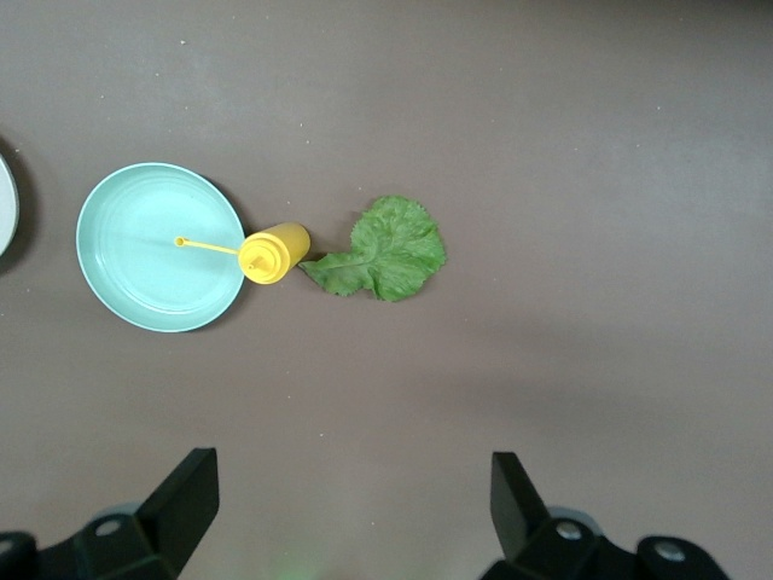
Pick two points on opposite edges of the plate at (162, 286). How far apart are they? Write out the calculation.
Real span ~ 19.7 cm
Edges: (160, 163), (160, 330)
Span in the image = 330 - 163 = 167 px
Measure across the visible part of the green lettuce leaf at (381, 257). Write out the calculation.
Real span ~ 14.2 cm
Edges: (338, 294), (430, 217)
Span in the image = sqrt((430 - 338)**2 + (294 - 217)**2) = 120 px
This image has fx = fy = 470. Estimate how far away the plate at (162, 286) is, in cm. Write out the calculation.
Depth = focal length * real span / span in the image = 470 * 19.7 / 167 = 55.4 cm
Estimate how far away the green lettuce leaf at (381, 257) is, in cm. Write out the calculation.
Depth = focal length * real span / span in the image = 470 * 14.2 / 120 = 55.6 cm
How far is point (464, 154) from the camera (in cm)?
54.0
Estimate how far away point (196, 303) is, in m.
0.571
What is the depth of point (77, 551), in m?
0.098
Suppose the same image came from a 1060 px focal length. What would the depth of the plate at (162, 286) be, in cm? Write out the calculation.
Depth = focal length * real span / span in the image = 1060 * 19.7 / 167 = 125.0 cm
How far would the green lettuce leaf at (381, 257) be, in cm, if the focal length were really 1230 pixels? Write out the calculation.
Depth = focal length * real span / span in the image = 1230 * 14.2 / 120 = 145.6 cm
